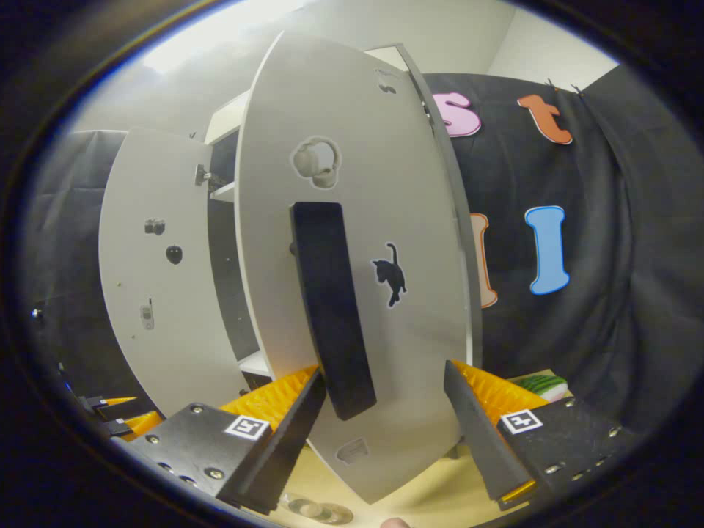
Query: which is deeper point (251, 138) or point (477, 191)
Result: point (477, 191)
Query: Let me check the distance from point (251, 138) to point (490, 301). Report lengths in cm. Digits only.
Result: 71.8
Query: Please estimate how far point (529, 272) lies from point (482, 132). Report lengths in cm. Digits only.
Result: 51.7
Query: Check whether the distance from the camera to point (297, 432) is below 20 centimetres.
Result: Yes.
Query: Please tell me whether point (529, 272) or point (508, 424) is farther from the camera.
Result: point (529, 272)
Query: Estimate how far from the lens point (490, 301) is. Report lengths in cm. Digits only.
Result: 60.8
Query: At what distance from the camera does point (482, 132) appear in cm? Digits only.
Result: 53.5
